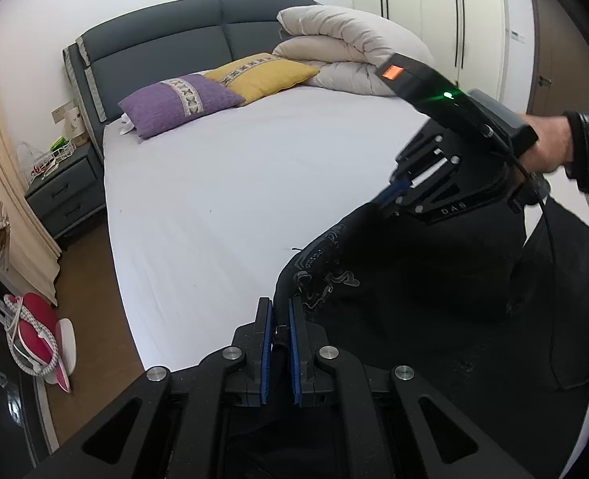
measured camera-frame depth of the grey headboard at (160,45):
917mm
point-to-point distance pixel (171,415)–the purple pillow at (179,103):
880mm
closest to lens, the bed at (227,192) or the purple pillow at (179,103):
the bed
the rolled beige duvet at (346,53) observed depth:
824mm
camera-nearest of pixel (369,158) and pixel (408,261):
pixel (408,261)
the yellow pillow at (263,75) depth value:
863mm
